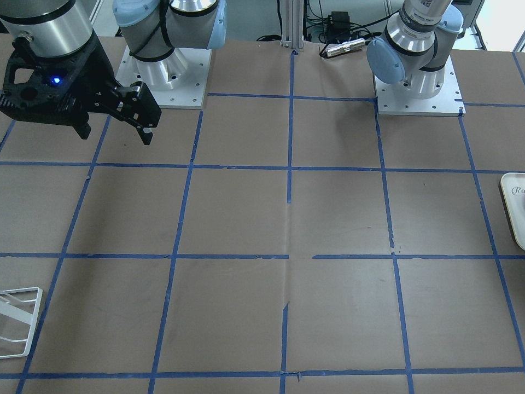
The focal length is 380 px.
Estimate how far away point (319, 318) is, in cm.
79.3
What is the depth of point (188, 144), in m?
0.99
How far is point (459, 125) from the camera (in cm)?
107.3
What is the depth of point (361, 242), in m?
0.88
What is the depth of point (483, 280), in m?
0.84
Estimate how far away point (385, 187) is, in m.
0.96
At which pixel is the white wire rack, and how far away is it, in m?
(22, 305), 0.768 m
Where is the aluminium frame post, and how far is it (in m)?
(292, 36), 1.158 m
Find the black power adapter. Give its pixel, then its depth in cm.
(338, 21), 226.8 cm
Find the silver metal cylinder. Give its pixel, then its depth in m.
(332, 51), 1.167 m
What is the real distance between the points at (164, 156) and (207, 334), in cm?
46.8
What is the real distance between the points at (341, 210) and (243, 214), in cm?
23.3
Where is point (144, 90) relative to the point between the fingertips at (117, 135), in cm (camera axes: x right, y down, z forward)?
7.4, -4.6, -7.4
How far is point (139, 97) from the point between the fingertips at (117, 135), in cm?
11.8
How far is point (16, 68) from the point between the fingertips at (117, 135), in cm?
17.2
